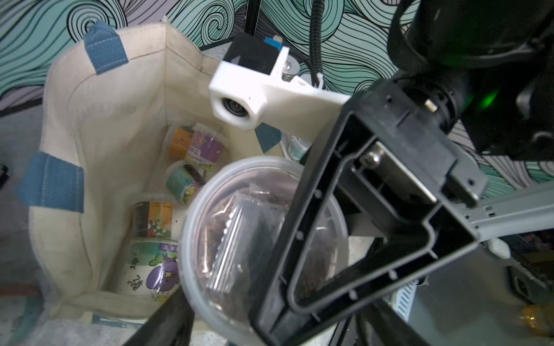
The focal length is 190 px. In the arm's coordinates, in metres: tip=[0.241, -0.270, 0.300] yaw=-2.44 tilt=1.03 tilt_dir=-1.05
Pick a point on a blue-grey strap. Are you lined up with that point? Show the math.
Blue-grey strap: pixel (52, 183)
Spot straight below the gripper: (273, 285)
Gap right in the image: about -0.152 m
Gap up in the image: about 0.065 m
Image right, in the arm's axes = (cos(yaw), sin(yaw)) = (cos(-2.44), sin(-2.44)) = (-0.764, -0.645)
Image up, in the arm's axes = (-sin(yaw), cos(yaw)) = (0.645, -0.764)
Move = gap right * image right + gap up * image up = -0.152 * (-0.764, -0.645) + 0.065 * (0.645, -0.764) = (0.158, 0.048) m
New position = tip + move = (0.241, -0.270) + (0.158, 0.048) = (0.399, -0.222) m
Length of the move = sqrt(0.158^2 + 0.048^2) = 0.165 m
Lined up (within 0.02 m)? 0.165 >= 0.02, so no
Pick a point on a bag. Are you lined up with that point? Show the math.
Bag: pixel (127, 83)
Spot straight below the gripper: (273, 285)
Gap right in the image: about -0.163 m
Gap up in the image: about 0.216 m
Image right, in the arm's axes = (cos(yaw), sin(yaw)) = (cos(-2.44), sin(-2.44)) = (-0.764, -0.645)
Image up, in the arm's axes = (-sin(yaw), cos(yaw)) = (0.645, -0.764)
Move = gap right * image right + gap up * image up = -0.163 * (-0.764, -0.645) + 0.216 * (0.645, -0.764) = (0.264, -0.060) m
New position = tip + move = (0.241, -0.270) + (0.264, -0.060) = (0.505, -0.330) m
Length of the move = sqrt(0.264^2 + (-0.060)^2) = 0.271 m
Lined up (within 0.02 m)? 0.271 >= 0.02, so no
